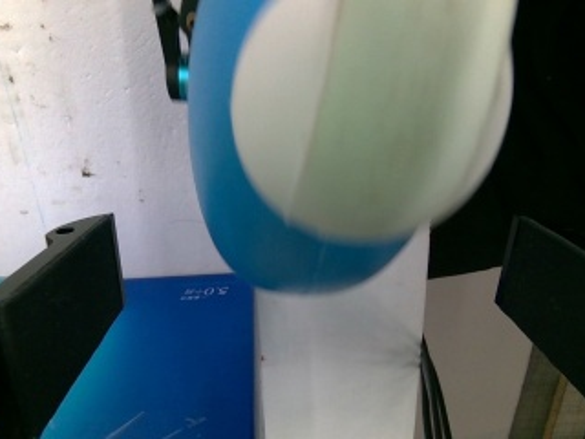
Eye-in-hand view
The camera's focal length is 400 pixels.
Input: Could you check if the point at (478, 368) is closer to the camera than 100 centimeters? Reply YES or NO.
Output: NO
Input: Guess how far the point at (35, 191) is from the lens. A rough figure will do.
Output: The range from the camera to the point at (35, 191) is 28 centimeters.
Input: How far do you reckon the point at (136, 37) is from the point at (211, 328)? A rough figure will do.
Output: Between the point at (136, 37) and the point at (211, 328), the distance is 19 centimeters.
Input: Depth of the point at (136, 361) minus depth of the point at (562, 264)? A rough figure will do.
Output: Relative to the camera, the point at (136, 361) is deeper than the point at (562, 264) by 13 centimeters.
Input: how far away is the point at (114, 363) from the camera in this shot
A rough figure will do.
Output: The depth at the point at (114, 363) is 21 centimeters.
